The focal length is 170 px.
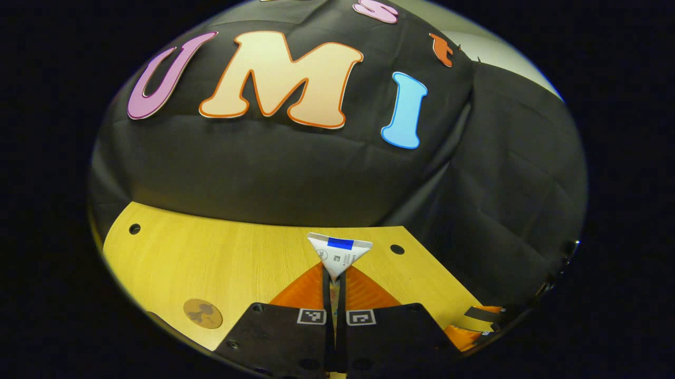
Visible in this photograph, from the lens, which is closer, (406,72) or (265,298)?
(265,298)

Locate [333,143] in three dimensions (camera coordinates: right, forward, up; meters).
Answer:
(-0.011, 0.399, 0.140)

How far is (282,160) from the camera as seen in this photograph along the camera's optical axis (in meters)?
0.38

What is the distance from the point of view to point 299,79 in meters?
0.29

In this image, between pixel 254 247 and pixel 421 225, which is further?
pixel 421 225

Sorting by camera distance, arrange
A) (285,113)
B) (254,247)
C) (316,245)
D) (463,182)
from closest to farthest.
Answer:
1. (316,245)
2. (285,113)
3. (254,247)
4. (463,182)

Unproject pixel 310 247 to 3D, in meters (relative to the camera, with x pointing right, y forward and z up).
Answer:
(-0.074, 0.434, -0.167)

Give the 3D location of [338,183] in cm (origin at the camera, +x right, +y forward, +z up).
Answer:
(0.3, 46.6, 3.1)

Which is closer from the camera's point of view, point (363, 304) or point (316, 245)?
point (363, 304)

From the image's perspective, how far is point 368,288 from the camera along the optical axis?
0.09m

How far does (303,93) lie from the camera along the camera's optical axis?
311 mm

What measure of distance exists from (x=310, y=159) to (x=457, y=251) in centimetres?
77.1

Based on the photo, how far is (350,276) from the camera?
111 millimetres

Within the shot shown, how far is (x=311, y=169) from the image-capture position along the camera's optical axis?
420 mm

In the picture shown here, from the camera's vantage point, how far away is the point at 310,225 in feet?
1.71

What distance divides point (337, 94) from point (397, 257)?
0.56 metres

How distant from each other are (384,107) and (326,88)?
16.6cm

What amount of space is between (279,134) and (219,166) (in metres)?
0.17

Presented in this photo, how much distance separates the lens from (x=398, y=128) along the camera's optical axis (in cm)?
42.6

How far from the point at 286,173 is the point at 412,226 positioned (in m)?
0.60

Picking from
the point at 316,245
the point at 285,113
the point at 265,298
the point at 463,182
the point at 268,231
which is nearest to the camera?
the point at 316,245

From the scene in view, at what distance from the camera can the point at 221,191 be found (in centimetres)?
36.8

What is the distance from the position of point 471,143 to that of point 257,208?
2.728 feet
